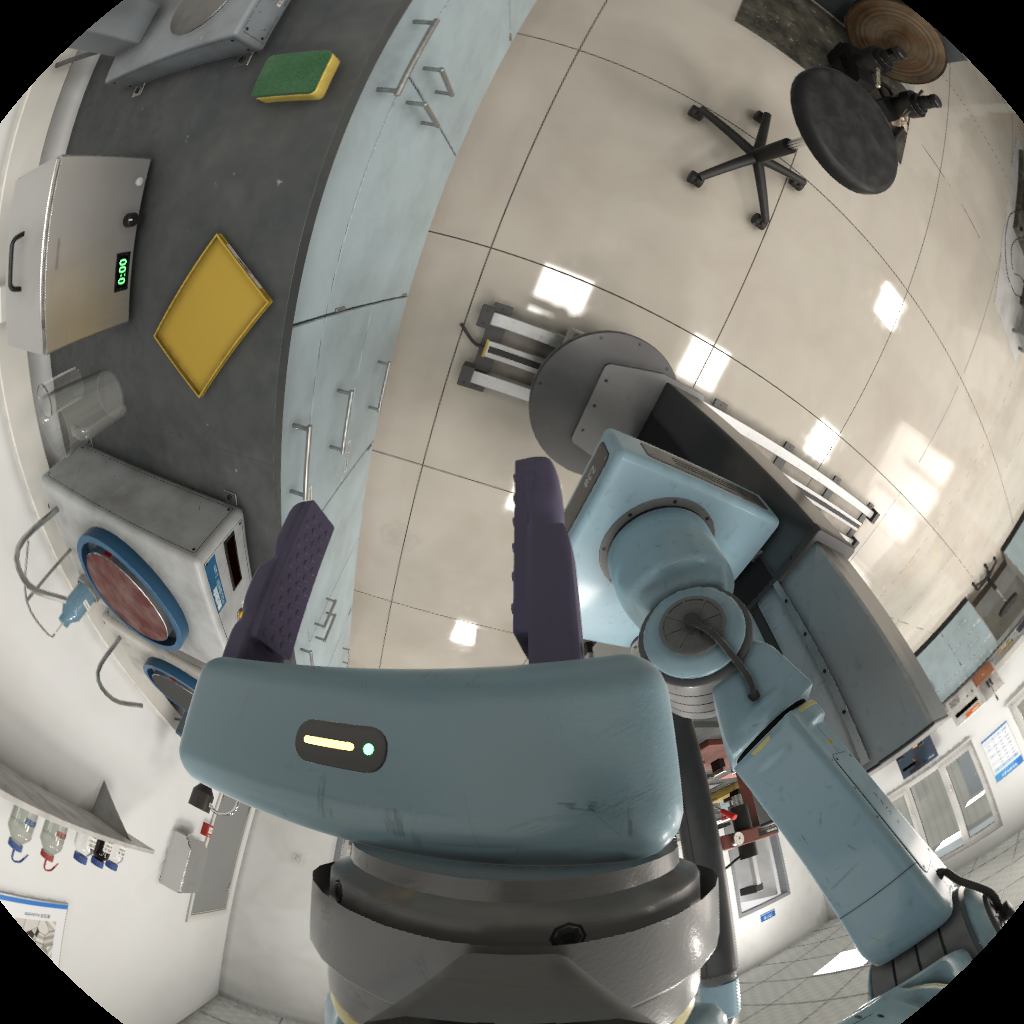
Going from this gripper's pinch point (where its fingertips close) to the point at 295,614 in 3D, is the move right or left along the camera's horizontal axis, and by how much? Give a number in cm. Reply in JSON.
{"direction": "left", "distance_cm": 7.0}

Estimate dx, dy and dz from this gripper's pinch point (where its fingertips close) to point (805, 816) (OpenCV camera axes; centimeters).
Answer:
(20.9, 22.8, 3.9)

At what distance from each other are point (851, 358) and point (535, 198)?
4.478 feet

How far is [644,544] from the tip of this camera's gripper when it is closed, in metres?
0.341

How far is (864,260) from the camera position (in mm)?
824

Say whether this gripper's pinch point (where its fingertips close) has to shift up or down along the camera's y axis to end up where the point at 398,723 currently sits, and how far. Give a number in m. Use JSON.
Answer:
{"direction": "down", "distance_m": 0.043}

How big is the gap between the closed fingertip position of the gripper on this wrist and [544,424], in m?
0.963

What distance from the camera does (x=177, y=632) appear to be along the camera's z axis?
49.5 cm

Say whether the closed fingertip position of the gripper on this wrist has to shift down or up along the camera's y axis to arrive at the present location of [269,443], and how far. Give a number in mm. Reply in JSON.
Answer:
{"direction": "up", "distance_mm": 91}

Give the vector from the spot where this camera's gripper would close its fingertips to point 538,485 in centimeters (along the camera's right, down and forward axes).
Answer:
(0.5, 0.3, -1.6)

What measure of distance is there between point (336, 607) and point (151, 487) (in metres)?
0.978

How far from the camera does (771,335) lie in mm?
1070

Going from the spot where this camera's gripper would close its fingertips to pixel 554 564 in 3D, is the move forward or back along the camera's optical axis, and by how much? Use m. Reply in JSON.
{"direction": "back", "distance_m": 0.035}

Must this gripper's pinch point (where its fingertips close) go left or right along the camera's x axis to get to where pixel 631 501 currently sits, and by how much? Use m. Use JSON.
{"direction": "right", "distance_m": 0.143}

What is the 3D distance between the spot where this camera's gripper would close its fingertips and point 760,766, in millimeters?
300

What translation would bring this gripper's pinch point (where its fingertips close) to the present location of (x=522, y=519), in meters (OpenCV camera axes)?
(0.001, 0.012, -0.023)

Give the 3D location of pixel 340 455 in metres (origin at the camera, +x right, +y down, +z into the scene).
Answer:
(-0.440, -0.145, 0.922)

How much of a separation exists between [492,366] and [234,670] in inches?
48.83

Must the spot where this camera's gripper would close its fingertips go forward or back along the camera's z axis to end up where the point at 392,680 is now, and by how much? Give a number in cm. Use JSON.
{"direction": "back", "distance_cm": 5.9}

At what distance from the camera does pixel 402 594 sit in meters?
1.802
